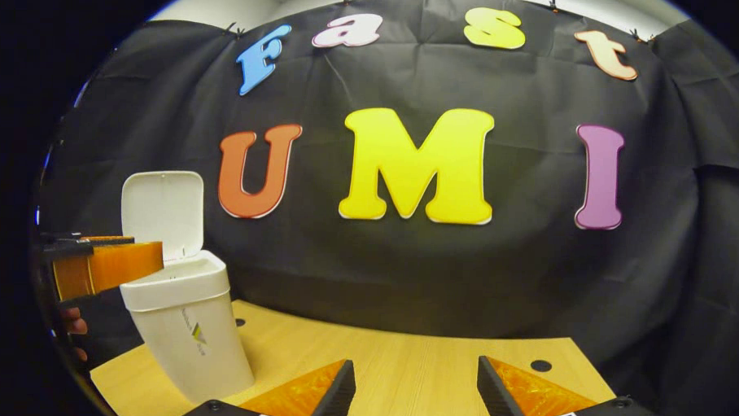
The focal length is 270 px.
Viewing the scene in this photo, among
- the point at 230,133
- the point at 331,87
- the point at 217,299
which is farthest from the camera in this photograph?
the point at 230,133

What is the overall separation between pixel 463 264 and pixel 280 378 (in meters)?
0.54

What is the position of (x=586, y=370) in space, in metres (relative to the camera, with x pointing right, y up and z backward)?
(0.512, -0.436, -0.337)

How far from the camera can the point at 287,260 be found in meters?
0.71

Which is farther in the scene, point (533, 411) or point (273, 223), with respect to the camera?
point (273, 223)

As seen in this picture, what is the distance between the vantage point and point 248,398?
1.147 ft

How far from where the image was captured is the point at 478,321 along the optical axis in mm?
590

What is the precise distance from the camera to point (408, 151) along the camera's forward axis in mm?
617

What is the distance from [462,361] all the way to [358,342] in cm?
28.7

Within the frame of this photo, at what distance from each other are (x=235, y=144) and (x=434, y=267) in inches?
30.19

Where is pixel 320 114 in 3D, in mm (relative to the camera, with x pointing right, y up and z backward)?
(-151, 307, -698)

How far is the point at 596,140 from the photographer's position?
452 millimetres

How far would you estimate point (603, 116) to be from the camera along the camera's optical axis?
45.3 cm

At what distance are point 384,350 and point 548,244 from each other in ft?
1.71

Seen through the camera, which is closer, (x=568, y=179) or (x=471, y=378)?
(x=471, y=378)

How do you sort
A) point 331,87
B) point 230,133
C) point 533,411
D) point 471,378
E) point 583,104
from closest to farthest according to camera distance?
1. point 533,411
2. point 471,378
3. point 583,104
4. point 331,87
5. point 230,133

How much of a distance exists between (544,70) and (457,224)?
0.59 m

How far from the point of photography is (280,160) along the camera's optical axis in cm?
71.9

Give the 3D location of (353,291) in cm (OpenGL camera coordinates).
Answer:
(-4.9, -25.4, -67.1)

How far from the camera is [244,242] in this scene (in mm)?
755

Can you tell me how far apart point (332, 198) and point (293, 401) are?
607 millimetres

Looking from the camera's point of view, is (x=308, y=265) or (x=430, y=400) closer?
(x=430, y=400)

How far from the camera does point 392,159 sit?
62.9 cm
